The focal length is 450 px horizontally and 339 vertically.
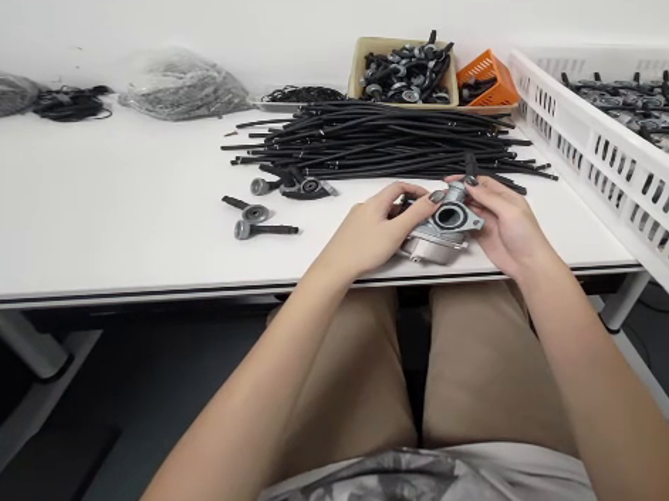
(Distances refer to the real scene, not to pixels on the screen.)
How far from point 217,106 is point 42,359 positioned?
0.775 m

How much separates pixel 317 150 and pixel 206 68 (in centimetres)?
28.9

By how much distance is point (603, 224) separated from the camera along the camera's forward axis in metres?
0.436

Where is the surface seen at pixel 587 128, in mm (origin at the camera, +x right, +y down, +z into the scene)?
(270, -165, 421)

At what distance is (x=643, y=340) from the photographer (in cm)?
112.4

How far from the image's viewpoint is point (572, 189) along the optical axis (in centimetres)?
49.1

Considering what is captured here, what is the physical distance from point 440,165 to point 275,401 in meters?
0.338

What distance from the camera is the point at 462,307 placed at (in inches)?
25.67

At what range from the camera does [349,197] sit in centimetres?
50.6

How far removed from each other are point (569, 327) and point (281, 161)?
1.261 ft

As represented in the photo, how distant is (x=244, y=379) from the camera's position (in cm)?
36.4

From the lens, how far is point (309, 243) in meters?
0.458

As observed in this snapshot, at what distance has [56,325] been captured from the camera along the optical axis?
3.798 ft

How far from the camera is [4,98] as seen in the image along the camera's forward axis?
0.697 meters

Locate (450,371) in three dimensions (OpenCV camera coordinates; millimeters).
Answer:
(145, 190, 611)

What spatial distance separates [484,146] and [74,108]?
591 mm

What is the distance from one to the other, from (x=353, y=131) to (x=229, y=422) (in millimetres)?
379

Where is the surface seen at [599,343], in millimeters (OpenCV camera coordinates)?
(197, 94, 341)
